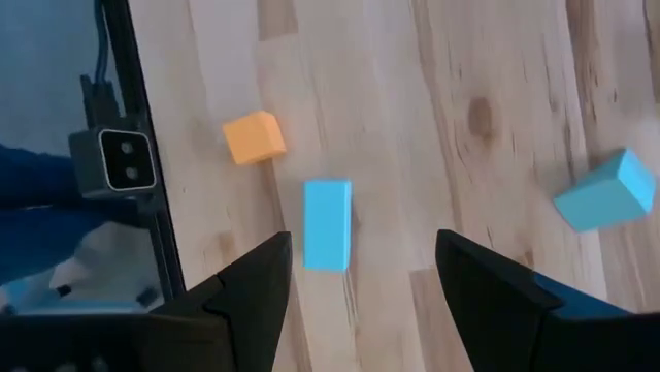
Prompt: If the robot visits the small orange block at (253, 133) first and then the teal block at (608, 199), which way does it travel between them, left or right?
Response: right

Prompt: From the camera's view, does putting your hand on the left side of the small orange block at (253, 133) and pushing move the small orange block at (253, 133) toward the teal block at (608, 199)?
Response: yes

Prompt: After turning the picture upside down, would the teal block at (608, 199) end up nearer the top edge than the small orange block at (253, 133)?
Response: yes

